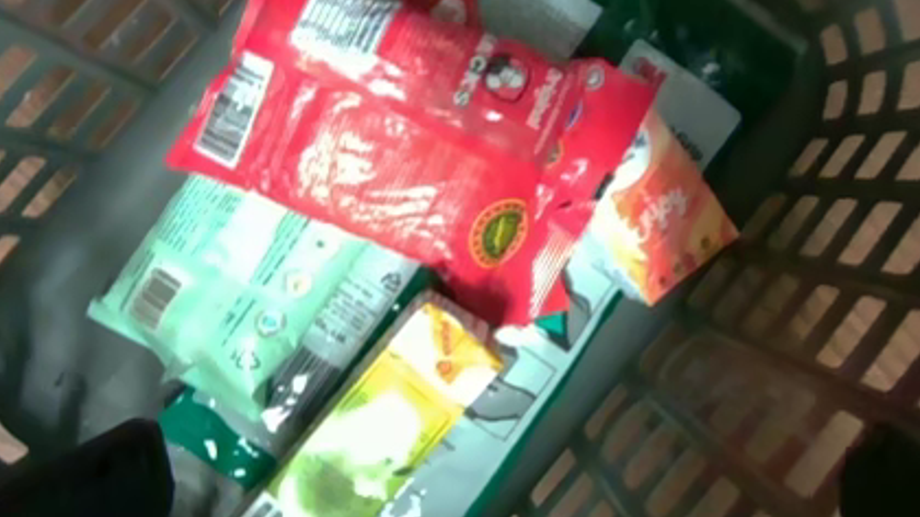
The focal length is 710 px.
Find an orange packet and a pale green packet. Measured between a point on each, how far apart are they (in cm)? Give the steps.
Orange packet: pixel (662, 228), depth: about 29.2 cm
Pale green packet: pixel (235, 272), depth: about 29.0 cm
Difference in the image plane: about 17.6 cm
Depth difference = 29.2 - 29.0 = 0.2 cm
Straight-line distance = sqrt(difference in the image plane^2 + depth difference^2) = sqrt(17.6^2 + 0.2^2) = 17.6 cm
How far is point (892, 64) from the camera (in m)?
0.28
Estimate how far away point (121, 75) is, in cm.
26.4
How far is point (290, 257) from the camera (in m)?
0.29
